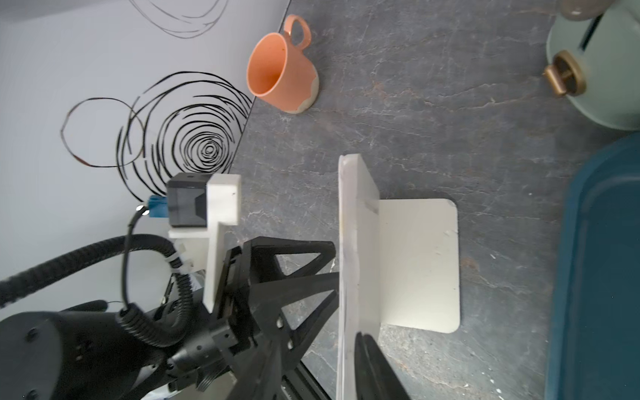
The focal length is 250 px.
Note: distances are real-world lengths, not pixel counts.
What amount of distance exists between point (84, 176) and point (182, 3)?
33.4 cm

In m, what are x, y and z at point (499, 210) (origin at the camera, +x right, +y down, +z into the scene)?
(0.198, 0.011, 0.279)

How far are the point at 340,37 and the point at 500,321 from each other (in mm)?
436

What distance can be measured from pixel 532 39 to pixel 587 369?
1.017ft

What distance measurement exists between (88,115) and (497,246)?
0.624 m

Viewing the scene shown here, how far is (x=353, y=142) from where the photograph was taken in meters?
0.392

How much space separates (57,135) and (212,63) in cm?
28.3

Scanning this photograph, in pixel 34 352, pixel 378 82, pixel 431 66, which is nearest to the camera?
pixel 34 352

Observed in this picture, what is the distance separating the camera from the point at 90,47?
1.254 ft

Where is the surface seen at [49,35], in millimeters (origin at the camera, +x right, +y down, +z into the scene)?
(-379, -214, 349)

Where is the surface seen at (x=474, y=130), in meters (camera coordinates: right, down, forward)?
(0.183, -0.077, 0.300)

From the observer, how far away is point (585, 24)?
0.607 ft

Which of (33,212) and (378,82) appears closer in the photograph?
(378,82)

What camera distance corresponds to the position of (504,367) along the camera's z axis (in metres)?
0.264

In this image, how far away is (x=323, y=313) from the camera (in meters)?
0.189

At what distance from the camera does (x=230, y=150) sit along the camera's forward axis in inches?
24.77

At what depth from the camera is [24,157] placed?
38.3 centimetres

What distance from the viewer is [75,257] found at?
0.422 feet

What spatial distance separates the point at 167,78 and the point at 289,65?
0.266m

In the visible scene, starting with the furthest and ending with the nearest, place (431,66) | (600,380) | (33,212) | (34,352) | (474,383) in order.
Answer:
(33,212)
(431,66)
(474,383)
(600,380)
(34,352)

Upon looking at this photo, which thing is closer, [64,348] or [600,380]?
[64,348]

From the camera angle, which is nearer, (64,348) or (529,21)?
(64,348)

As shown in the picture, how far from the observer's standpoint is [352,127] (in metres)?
0.395
